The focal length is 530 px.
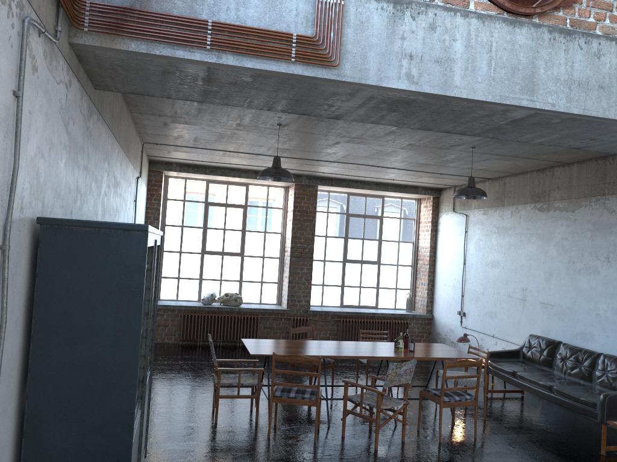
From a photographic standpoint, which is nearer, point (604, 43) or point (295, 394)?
point (604, 43)

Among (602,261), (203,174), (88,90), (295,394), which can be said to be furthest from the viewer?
(203,174)

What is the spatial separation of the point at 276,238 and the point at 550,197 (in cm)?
625

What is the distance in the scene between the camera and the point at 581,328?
8174 millimetres

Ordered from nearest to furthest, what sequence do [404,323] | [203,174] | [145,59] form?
[145,59]
[203,174]
[404,323]

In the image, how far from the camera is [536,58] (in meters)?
4.15

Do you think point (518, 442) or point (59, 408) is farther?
point (518, 442)

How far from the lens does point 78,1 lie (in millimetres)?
3330

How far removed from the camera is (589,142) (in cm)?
516

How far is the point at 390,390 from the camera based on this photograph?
6593 millimetres

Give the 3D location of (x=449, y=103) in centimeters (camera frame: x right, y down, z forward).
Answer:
(110, -100, 416)

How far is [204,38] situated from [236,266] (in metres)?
9.43

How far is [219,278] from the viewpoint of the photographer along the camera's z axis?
1257 centimetres

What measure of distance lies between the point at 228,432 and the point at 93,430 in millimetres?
3663

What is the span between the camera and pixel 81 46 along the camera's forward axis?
11.3ft

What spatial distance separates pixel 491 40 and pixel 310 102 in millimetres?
1472

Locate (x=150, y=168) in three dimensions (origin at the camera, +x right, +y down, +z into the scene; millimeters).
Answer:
(-3366, -1345, 11415)

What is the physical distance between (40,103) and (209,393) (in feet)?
19.3

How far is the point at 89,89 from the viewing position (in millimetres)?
4185

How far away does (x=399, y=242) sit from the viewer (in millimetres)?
13607

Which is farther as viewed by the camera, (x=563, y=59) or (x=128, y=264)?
(x=563, y=59)

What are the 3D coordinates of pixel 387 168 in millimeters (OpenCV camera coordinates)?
(1542, -1223, 10481)

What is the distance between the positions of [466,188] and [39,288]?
6313 mm
